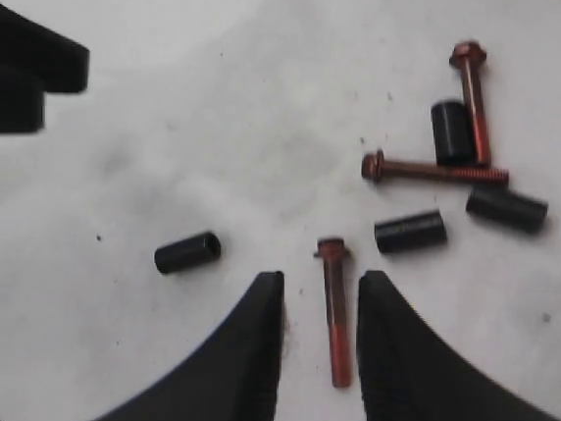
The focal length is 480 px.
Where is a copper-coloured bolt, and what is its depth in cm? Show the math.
Position in the image: (331, 251)
Edges: (331, 237), (335, 386)
Size in the image = √((335 − 331)² + (386 − 237)²) = 149 px
Real size ≈ 7.2 cm
Distance = focal length × real size ÷ size in the image = 480 × 7.2 ÷ 149 = 23.2 cm
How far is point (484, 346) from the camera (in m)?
0.22
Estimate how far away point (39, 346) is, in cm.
30.7
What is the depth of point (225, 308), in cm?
27.4
